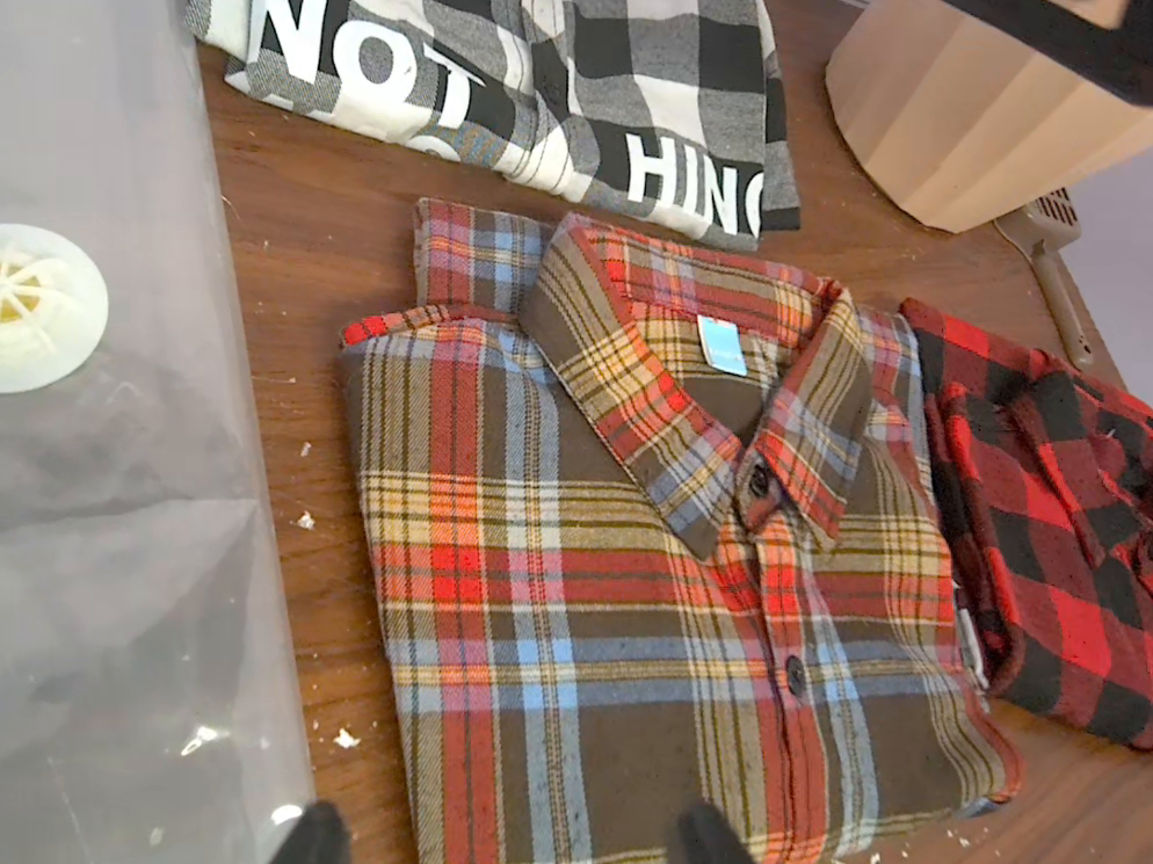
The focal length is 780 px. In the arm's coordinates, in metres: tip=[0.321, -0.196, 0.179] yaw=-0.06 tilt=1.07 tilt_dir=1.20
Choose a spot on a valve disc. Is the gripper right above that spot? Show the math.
Valve disc: at (4, 306)
Spot straight below the gripper: (225, 826)
Offset right in the picture ≈ -0.088 m
Offset up in the picture ≈ 0.129 m
Picture right, in the arm's axes = (cos(yaw), sin(yaw)) = (cos(-0.06), sin(-0.06)) = (0.998, -0.060)
Picture up, in the arm's axes = (-sin(yaw), cos(yaw)) = (0.060, 0.998)
Move = offset right × picture right + offset up × picture up = -0.088 × (0.998, -0.060) + 0.129 × (0.060, 0.998) = (-0.080, 0.134) m
Goal = tip + move = (0.321, -0.196) + (-0.080, 0.134) = (0.241, -0.062) m
Distance to move = √((-0.080)² + 0.134²) = 0.156 m
Lined up (within 0.02 m)? 0.156 ≥ 0.02, so no
